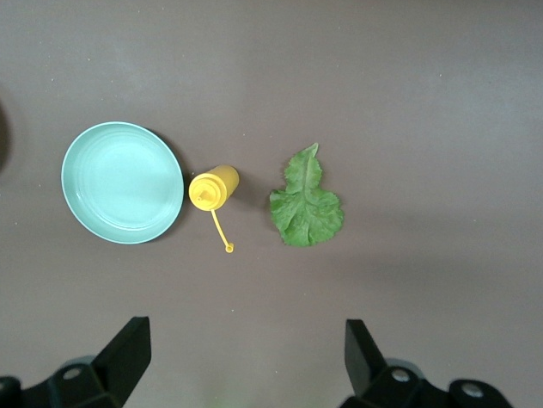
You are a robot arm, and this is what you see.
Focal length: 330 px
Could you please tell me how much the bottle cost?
I'm sorry, but the photo can't tell me its price.
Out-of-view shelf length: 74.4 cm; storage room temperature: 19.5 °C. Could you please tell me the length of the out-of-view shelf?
It is 74.4 cm.
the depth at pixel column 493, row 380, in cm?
62.1
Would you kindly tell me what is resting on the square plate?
The plate is actually round, and nothing is resting on it.
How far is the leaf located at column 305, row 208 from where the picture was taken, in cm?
54.8
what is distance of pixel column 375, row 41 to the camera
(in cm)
49.9
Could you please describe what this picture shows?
A round light blue plate, a small yellow squeeze bottle with an attached cap, and a green leaf lie in a row on a plain grey surface, with two black gripper fingers visible at the bottom edge.
